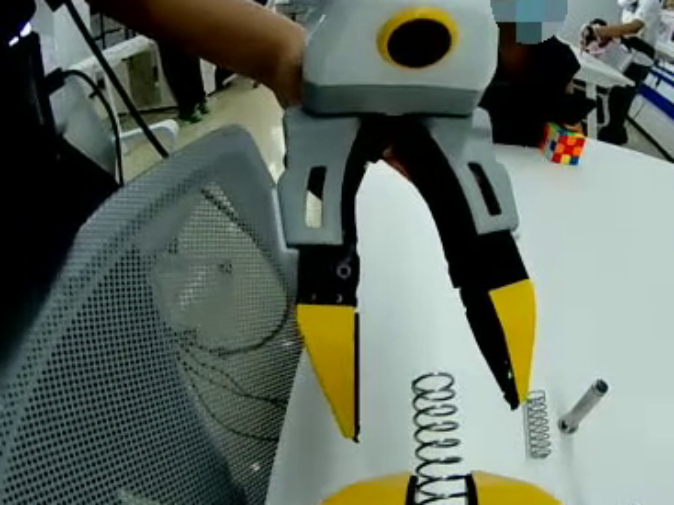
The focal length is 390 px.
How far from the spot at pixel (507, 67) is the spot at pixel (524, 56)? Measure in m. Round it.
0.05m

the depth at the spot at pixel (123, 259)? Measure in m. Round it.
0.23m

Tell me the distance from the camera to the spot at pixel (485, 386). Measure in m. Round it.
0.27m

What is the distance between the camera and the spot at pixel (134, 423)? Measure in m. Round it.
0.21m

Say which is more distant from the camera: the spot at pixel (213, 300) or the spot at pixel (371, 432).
The spot at pixel (213, 300)

